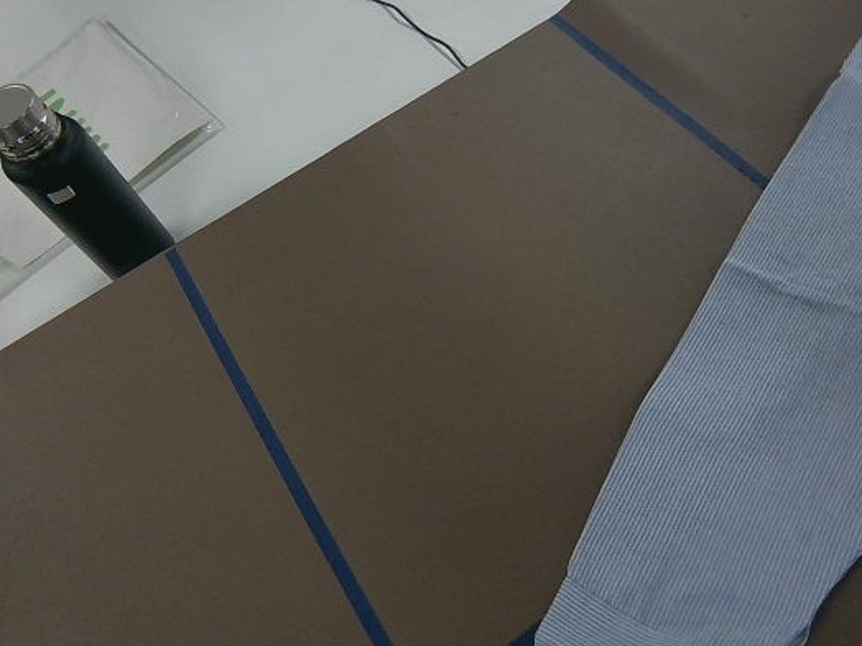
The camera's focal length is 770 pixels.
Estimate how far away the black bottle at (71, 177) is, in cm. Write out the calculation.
True size ≈ 6.6 cm
Edge pixels: (41, 208), (100, 150)
Size in the image = √((100 - 41)² + (208 - 150)²) = 83 px
Distance = focal length · true size / size in the image = 770 · 6.6 / 83 = 61.2 cm
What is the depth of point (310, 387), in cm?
54.8
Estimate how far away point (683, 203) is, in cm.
57.3
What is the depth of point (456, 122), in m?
0.66
